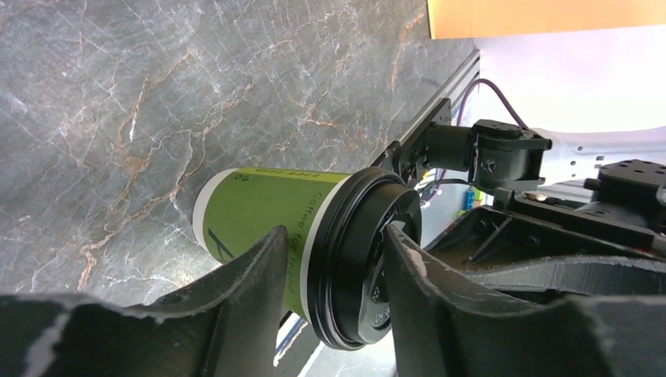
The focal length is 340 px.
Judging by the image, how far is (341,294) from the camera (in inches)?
5.48

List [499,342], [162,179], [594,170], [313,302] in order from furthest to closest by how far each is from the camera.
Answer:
[594,170] → [162,179] → [313,302] → [499,342]

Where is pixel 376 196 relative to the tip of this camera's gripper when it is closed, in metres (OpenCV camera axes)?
(0.019, -0.015, 0.001)

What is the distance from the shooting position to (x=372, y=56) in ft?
1.132

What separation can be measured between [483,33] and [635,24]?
0.479 feet

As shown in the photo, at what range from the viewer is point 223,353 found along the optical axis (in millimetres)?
68

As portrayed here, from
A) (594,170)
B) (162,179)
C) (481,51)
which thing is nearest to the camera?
(162,179)

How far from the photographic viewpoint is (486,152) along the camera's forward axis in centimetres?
41.5

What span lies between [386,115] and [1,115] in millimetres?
327

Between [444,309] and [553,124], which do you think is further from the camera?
[553,124]

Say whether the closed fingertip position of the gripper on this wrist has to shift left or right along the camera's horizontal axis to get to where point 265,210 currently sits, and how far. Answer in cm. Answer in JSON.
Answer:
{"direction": "left", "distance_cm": 3.3}

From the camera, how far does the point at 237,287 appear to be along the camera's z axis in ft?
0.265

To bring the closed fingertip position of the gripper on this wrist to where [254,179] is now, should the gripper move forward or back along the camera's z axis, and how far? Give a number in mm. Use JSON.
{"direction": "forward", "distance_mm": 38}

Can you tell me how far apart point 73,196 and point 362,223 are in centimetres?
13.2

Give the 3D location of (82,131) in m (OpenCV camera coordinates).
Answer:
(-0.115, -0.026, 0.152)

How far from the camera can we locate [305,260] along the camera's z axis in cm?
14.1

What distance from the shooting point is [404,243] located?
0.389 feet

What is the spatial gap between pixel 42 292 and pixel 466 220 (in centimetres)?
22.1

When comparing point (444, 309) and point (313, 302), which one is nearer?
point (444, 309)

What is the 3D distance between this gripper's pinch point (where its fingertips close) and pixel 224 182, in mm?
84

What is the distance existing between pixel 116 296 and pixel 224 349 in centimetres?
14.5

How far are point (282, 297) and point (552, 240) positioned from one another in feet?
0.482

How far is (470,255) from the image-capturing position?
185mm

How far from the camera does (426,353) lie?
0.261 feet

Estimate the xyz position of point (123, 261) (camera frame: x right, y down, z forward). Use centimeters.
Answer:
(-11.3, 3.8, 17.7)

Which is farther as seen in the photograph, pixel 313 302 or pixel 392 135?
pixel 392 135

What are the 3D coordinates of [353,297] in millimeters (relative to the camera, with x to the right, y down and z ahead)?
(6, 44, 138)
